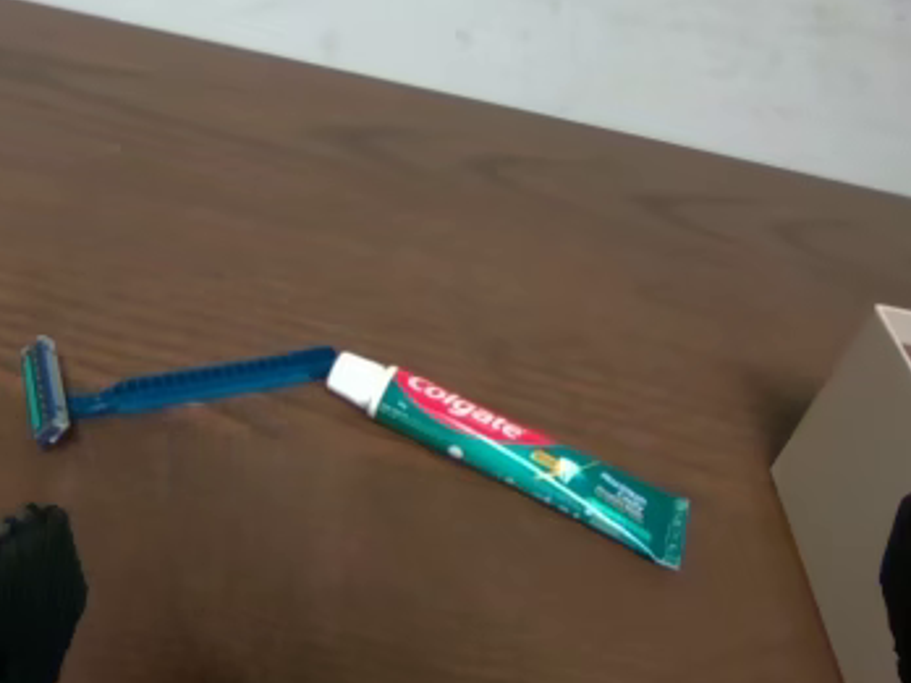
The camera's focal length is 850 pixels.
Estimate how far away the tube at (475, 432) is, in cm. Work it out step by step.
Real span ≈ 14.6 cm
Edge pixels: (336, 362), (685, 537)
Span in pixels = sqrt((685 - 336)^2 + (537 - 362)^2) = 390 px
Depth = focal length * real span / span in pixels = 850 * 14.6 / 390 = 31.8 cm
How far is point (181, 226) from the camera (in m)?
0.412
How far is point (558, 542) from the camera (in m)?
0.307
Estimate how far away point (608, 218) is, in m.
0.520
